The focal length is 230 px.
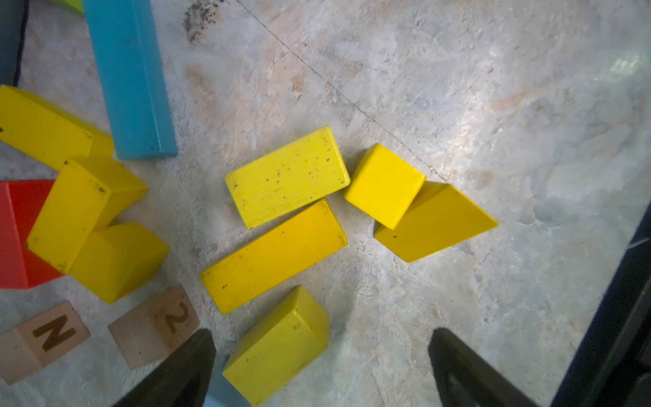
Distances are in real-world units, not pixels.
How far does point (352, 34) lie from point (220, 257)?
15.2 centimetres

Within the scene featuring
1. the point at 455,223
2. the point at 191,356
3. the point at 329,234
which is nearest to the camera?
the point at 191,356

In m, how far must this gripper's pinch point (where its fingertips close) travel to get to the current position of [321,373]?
0.087

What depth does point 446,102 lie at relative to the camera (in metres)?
0.131

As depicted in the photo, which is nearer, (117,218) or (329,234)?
(329,234)

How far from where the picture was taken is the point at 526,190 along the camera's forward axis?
135mm

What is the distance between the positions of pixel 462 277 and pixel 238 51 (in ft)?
0.615

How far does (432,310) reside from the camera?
148mm

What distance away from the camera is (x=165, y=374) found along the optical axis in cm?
6.8

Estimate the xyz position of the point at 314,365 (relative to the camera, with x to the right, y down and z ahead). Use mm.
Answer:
(-5, 104, 159)

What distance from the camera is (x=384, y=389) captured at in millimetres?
158

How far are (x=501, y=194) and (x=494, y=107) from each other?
0.048 meters

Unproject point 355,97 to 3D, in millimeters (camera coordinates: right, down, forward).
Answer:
(20, -59, 133)

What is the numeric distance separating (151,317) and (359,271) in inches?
4.95

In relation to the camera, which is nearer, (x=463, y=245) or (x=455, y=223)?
(x=455, y=223)

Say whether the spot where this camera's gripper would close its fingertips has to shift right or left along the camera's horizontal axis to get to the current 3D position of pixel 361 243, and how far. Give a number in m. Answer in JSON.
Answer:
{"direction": "right", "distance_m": 0.025}

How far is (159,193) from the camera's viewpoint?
0.485ft

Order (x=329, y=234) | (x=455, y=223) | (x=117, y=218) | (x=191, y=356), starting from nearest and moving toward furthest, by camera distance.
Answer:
(x=191, y=356)
(x=455, y=223)
(x=329, y=234)
(x=117, y=218)

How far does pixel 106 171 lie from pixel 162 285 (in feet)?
0.252

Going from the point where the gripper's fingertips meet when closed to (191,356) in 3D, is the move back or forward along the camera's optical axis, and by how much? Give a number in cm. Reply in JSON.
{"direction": "back", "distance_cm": 1.8}

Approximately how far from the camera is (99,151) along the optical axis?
0.136m

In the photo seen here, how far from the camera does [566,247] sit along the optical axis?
138mm

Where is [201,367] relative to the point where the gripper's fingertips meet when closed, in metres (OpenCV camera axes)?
(-0.045, 0.005, -0.012)

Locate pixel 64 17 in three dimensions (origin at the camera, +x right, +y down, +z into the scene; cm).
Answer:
(-15.3, -10.5, 13.5)

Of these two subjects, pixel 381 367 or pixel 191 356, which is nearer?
pixel 191 356

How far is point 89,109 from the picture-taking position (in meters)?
0.142

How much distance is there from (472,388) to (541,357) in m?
0.130
